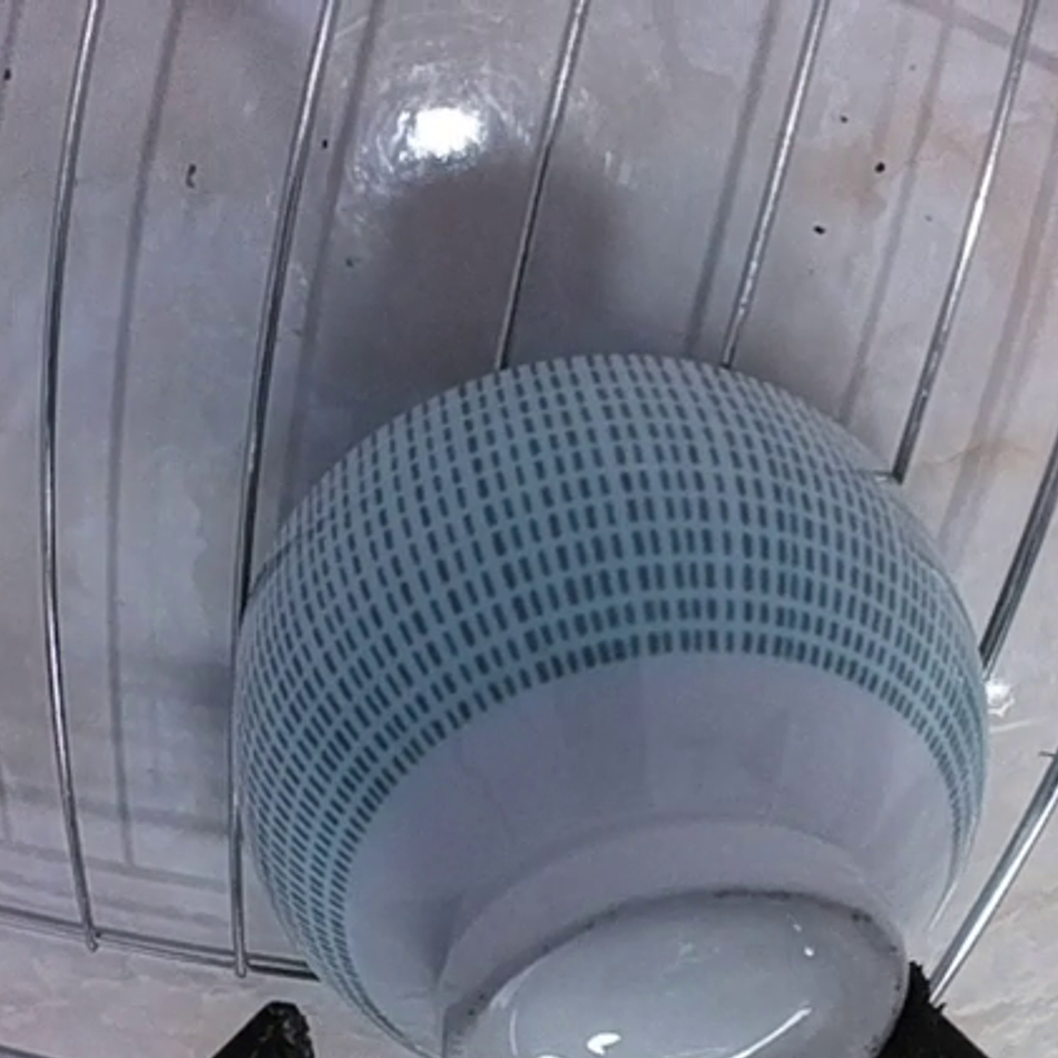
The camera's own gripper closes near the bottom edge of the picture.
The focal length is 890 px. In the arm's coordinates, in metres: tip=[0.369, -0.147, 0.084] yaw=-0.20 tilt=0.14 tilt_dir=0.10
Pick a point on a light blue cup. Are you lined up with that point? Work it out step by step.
Light blue cup: at (614, 702)
Going straight down, the gripper lands at: (591, 1044)
Offset right in the image ≈ 0.003 m
Offset up in the image ≈ 0.045 m
Image right, in the arm's axes = (cos(yaw), sin(yaw)) = (cos(-0.20), sin(-0.20)) = (0.980, -0.199)
Image up, in the arm's axes = (-sin(yaw), cos(yaw)) = (0.199, 0.980)
Move = offset right · image right + offset up · image up = 0.003 · (0.980, -0.199) + 0.045 · (0.199, 0.980) = (0.012, 0.044) m
Target = tip + move = (0.369, -0.147) + (0.012, 0.044) = (0.381, -0.103) m
Length of the move = √(0.012² + 0.044²) = 0.046 m
Lined up (within 0.02 m)? 0.046 ≥ 0.02, so no
